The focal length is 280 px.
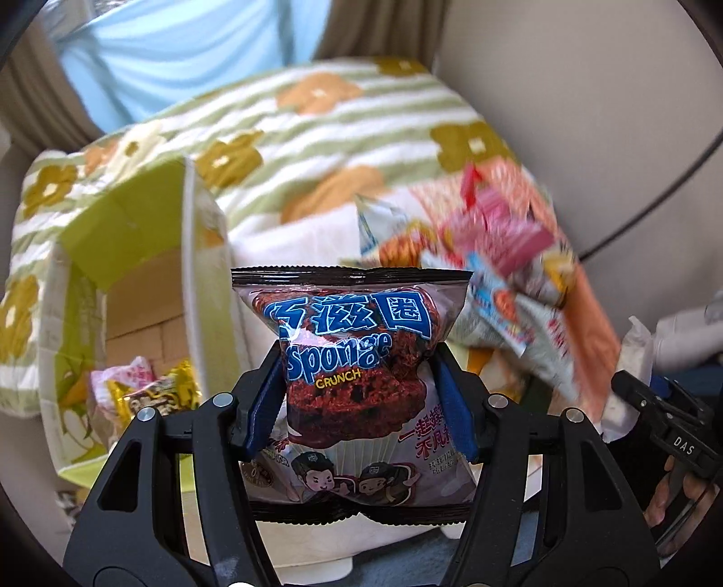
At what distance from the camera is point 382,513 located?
0.078 meters

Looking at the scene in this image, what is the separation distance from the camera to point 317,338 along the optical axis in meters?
0.091

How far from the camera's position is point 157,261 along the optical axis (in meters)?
0.315

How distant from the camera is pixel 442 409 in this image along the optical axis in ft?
0.287

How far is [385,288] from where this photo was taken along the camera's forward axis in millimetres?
111

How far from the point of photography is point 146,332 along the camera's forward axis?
282 millimetres

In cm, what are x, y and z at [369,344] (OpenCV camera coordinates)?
(0.3, 2.2, 9.0)

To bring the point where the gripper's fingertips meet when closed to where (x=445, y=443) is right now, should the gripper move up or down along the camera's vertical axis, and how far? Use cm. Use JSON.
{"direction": "down", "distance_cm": 2.4}

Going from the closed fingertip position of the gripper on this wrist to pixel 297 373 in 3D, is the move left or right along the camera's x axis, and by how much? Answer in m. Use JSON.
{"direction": "left", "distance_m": 0.020}

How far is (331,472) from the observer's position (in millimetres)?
75

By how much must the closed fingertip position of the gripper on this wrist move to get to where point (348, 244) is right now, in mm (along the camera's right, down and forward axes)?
(-16, -79, 226)

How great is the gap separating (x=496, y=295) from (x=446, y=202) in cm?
20.8

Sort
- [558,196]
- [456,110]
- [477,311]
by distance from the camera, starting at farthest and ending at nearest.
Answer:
[456,110] → [558,196] → [477,311]

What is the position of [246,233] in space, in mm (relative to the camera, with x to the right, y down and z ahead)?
(-249, -98, 562)

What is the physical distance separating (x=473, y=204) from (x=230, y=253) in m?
0.306

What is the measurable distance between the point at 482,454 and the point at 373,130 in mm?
829

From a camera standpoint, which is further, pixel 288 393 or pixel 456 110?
pixel 456 110

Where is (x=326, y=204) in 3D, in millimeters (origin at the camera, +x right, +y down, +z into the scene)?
(-81, -169, 619)

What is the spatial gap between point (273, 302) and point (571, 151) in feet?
2.931

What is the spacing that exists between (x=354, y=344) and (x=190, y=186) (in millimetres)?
233

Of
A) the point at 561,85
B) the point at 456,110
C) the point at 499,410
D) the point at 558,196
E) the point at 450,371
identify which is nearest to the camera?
the point at 499,410

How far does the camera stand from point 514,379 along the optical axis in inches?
11.24

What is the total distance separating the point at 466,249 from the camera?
27.5 cm

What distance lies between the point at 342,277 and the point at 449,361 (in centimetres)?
5.3

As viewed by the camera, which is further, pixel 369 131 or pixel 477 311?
pixel 369 131

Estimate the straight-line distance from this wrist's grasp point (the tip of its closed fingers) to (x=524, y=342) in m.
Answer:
0.170

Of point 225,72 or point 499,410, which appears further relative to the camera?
point 225,72
